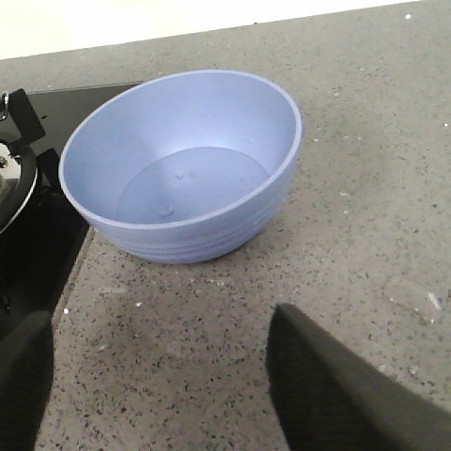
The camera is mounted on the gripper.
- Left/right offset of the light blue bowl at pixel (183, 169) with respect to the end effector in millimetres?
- Right by 18 millimeters
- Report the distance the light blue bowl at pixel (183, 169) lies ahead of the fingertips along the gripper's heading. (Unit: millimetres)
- 242 millimeters
